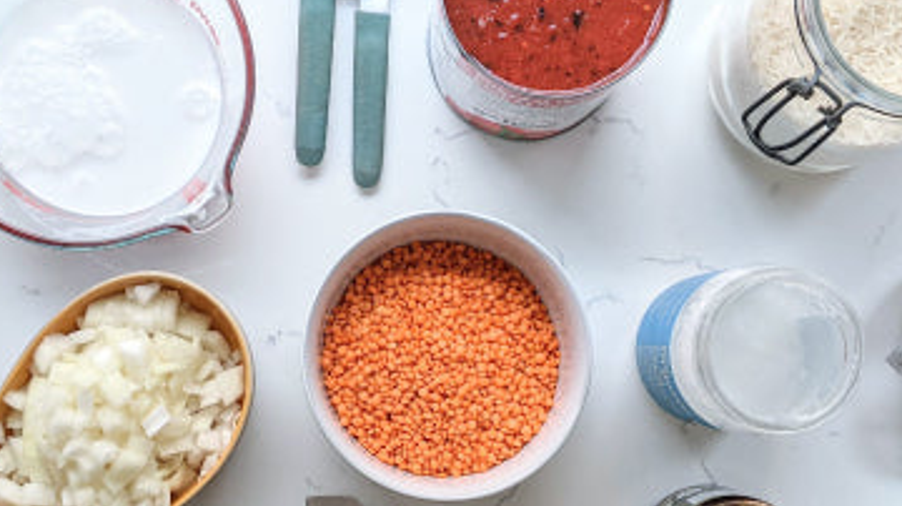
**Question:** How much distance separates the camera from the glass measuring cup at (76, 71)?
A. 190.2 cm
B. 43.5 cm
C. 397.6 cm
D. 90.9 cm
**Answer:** B

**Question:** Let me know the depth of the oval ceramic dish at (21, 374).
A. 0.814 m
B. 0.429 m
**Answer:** B

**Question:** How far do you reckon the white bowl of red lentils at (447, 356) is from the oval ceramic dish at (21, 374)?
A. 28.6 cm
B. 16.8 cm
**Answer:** B

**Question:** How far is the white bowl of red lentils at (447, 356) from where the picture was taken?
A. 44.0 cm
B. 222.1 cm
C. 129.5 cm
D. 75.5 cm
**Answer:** A

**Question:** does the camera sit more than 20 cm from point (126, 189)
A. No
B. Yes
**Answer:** B

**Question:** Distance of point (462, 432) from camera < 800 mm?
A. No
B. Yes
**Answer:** B

